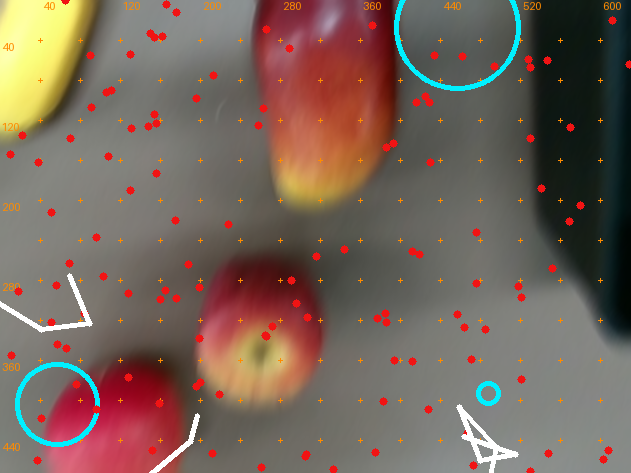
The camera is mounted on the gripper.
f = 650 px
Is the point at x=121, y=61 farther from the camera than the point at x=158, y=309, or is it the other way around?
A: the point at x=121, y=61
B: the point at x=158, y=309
B
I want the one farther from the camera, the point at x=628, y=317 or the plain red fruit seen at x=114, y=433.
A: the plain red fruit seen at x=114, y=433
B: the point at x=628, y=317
A
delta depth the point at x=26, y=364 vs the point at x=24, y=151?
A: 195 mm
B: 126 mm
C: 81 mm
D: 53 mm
D
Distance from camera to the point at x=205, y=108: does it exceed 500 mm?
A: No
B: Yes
A
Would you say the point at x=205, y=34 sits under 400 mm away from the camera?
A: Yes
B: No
A
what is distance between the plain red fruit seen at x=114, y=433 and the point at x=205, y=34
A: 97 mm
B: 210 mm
B
